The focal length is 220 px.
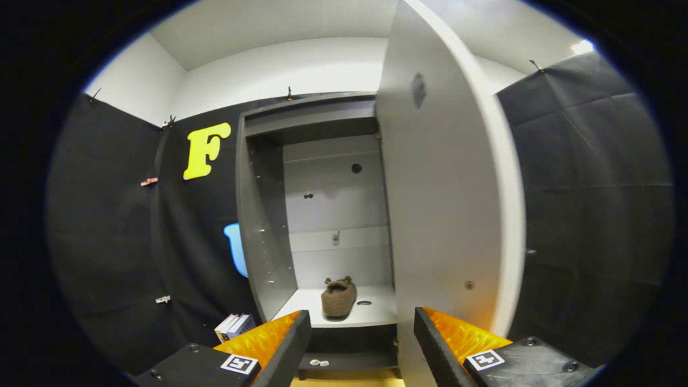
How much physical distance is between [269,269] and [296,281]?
0.742 ft

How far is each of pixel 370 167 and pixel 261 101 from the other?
0.771 meters

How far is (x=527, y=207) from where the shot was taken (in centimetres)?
73.5

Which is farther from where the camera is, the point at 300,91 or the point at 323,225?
the point at 300,91

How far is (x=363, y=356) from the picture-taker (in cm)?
45.9

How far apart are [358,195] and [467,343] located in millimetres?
664

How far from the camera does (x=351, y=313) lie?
0.473 m

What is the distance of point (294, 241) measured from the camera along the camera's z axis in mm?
733

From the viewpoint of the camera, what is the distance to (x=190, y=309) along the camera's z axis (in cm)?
73.2

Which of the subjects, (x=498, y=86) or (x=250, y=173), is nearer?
(x=250, y=173)

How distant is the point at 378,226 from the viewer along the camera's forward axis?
710 mm

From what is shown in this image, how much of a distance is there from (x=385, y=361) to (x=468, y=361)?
58.6 cm

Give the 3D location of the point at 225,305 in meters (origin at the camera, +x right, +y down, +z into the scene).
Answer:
(-0.579, 0.571, 0.781)

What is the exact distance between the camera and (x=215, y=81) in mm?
1068

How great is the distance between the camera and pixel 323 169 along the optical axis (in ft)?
2.481

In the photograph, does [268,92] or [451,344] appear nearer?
[451,344]

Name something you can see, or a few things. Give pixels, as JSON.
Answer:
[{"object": "pale door", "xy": [444, 205]}]

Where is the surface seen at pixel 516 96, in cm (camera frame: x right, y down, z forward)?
(82.3, -60.6, 71.8)
